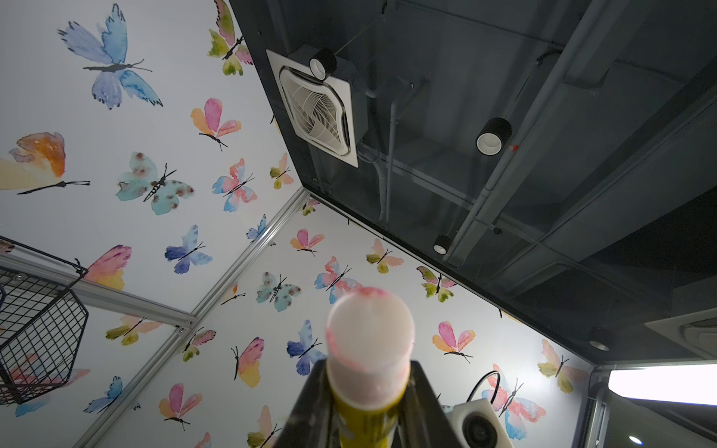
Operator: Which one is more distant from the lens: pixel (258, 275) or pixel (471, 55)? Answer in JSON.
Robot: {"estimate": "pixel (471, 55)"}
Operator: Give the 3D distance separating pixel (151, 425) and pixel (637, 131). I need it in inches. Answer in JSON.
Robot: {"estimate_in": 109.7}
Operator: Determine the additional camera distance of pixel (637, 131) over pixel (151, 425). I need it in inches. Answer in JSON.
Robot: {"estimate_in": 39.3}
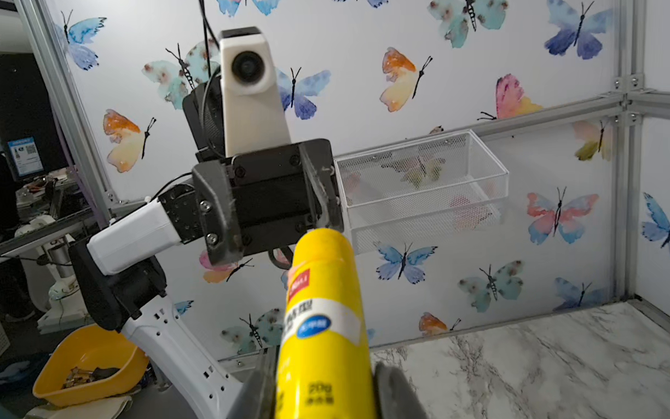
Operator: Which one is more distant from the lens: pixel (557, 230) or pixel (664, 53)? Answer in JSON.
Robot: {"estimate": "pixel (557, 230)"}
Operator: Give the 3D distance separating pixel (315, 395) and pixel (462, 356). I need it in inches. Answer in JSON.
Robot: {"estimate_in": 30.2}
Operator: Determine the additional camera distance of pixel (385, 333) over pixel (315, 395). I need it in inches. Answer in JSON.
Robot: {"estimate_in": 31.9}
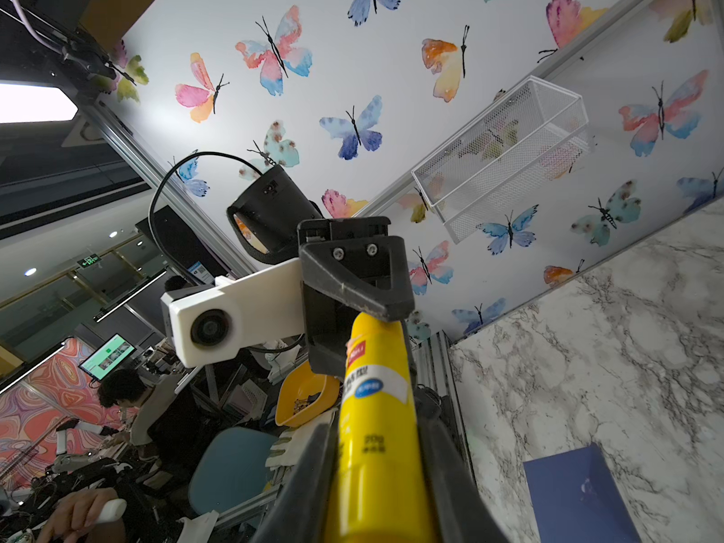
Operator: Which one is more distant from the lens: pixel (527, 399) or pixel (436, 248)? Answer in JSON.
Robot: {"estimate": "pixel (436, 248)"}
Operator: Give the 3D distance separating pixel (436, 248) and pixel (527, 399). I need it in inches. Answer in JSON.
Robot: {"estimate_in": 14.3}
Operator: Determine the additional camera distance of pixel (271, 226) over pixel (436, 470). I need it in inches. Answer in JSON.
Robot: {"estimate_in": 6.7}
